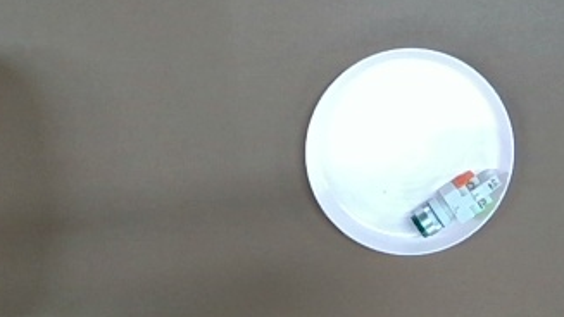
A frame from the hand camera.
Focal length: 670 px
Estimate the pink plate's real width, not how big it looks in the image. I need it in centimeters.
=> 18.6 centimetres
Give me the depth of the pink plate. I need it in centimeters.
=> 60.1 centimetres
